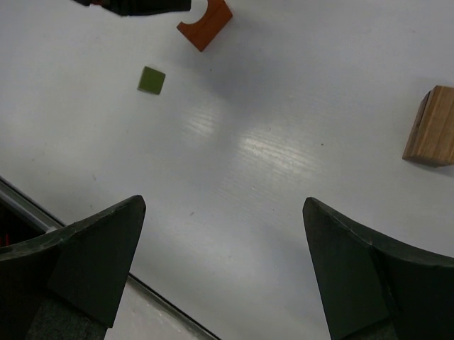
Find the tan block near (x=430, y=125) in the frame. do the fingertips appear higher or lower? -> Lower
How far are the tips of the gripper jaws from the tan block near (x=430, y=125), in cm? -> Approximately 18.9 centimetres
